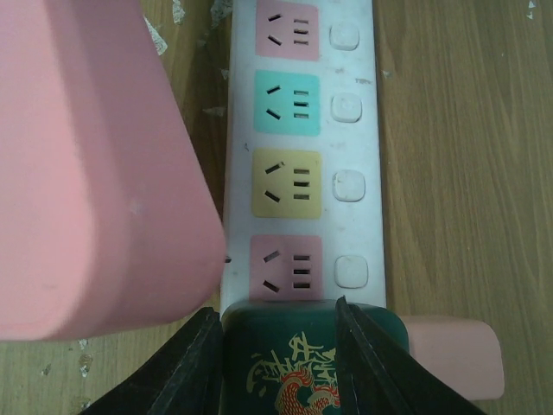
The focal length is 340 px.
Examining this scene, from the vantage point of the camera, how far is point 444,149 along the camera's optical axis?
0.706ft

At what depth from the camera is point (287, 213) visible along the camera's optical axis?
0.160 metres

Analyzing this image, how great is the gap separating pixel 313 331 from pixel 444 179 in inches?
6.25

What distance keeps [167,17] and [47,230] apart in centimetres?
18.1

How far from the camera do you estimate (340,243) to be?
161 millimetres

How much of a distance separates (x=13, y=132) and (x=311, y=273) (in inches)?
4.73

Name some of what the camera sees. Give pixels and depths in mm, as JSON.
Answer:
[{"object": "dark green block-shaped plug", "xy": [282, 346], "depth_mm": 93}, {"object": "socket", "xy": [298, 194], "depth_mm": 162}]

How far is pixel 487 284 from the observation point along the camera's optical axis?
0.203 m

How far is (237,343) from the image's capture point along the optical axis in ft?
0.302

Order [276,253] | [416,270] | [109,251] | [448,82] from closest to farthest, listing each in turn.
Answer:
[109,251], [276,253], [416,270], [448,82]

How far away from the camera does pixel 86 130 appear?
0.230 ft

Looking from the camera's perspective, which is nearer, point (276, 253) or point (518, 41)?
point (276, 253)

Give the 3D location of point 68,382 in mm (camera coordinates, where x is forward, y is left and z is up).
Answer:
(160, 100, -83)

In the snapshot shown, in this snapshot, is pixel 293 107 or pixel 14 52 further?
pixel 293 107

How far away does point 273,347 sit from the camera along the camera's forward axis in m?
0.093

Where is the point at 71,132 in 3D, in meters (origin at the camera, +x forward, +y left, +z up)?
(0.071, 0.044, 0.016)

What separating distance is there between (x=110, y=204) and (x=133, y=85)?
3.2 centimetres

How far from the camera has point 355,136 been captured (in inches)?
6.79
